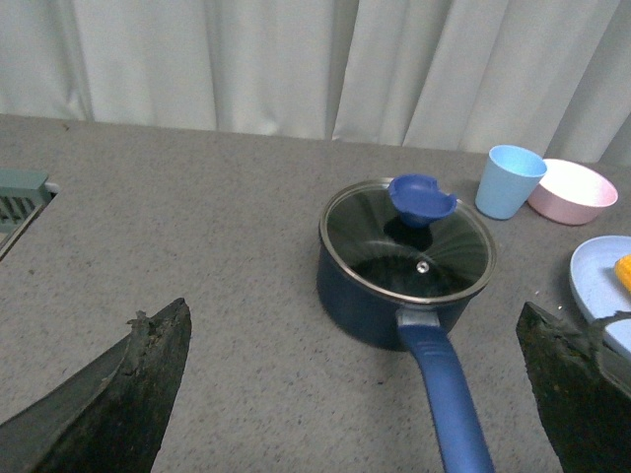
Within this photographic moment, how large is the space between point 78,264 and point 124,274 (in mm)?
54

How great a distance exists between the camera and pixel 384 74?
0.598 meters

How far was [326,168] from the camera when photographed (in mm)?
615

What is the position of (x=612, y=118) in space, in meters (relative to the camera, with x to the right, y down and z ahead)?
(0.505, -0.211, 0.661)

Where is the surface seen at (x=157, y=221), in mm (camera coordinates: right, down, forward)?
(-196, -27, 487)

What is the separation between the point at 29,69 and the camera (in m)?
0.598

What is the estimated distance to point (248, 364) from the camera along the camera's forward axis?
1.170ft

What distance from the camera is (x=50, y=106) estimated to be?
64.0 cm

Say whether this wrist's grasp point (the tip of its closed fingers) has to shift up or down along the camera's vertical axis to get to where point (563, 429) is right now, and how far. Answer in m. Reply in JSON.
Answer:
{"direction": "down", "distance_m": 0.021}

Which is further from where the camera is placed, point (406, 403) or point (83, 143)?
point (83, 143)

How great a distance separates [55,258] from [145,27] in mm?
351

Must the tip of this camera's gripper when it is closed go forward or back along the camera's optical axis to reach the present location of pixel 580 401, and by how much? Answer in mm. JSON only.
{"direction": "back", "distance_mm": 23}

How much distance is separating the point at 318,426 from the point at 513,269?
0.317m

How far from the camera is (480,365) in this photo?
38.0 centimetres

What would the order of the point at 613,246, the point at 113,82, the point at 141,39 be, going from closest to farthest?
the point at 613,246
the point at 141,39
the point at 113,82

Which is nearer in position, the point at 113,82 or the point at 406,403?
the point at 406,403

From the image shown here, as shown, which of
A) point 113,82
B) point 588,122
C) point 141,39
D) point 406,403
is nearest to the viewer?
point 406,403

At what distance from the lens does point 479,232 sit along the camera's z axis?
0.390 m

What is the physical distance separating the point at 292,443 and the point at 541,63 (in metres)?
0.636

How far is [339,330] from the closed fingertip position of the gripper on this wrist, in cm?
29.9

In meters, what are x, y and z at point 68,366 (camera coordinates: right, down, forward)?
(-0.214, 0.107, 0.338)

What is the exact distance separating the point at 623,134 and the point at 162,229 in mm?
783

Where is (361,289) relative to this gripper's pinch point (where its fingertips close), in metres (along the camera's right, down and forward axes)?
(0.029, 0.021, 0.229)

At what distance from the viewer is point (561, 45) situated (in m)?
0.579

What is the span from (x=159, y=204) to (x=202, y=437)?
0.309m

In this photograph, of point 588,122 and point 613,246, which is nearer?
point 613,246

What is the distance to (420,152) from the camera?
68.1 cm
